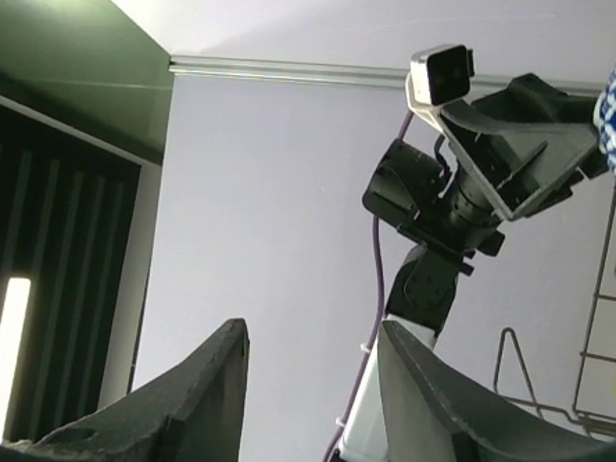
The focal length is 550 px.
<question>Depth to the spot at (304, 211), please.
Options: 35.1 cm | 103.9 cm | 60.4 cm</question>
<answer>103.9 cm</answer>
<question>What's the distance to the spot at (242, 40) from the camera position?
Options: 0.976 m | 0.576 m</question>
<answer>0.976 m</answer>
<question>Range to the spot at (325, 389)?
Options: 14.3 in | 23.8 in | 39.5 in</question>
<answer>39.5 in</answer>
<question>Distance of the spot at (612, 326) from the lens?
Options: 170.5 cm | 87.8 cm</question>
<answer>87.8 cm</answer>
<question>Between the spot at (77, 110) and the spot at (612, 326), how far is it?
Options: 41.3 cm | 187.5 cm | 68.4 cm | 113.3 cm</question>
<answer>187.5 cm</answer>
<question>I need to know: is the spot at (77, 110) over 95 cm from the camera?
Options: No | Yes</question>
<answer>Yes</answer>
